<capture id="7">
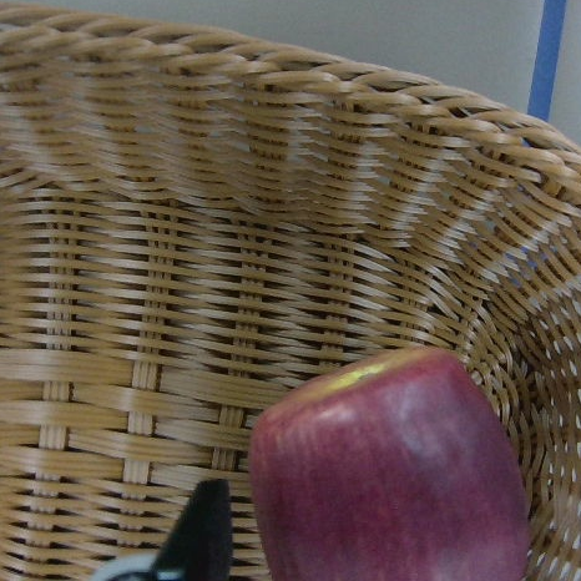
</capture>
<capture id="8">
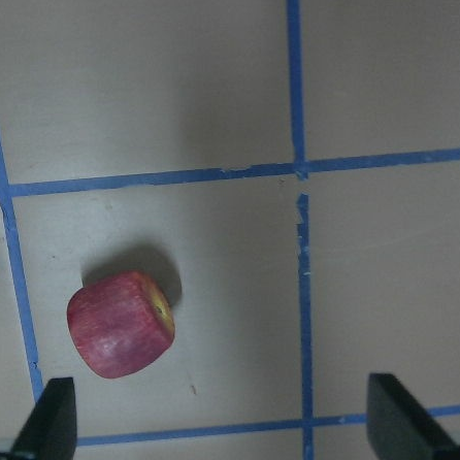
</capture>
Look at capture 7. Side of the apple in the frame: right.
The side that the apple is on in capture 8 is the left.
